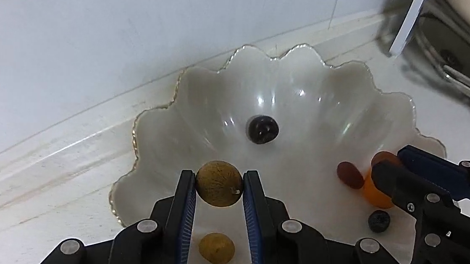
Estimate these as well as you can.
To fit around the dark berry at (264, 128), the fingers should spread 3 centimeters.
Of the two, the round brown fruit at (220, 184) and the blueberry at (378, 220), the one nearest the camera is the round brown fruit.
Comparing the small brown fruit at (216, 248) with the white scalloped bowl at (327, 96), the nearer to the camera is the small brown fruit.
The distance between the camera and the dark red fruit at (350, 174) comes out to 22 centimeters.
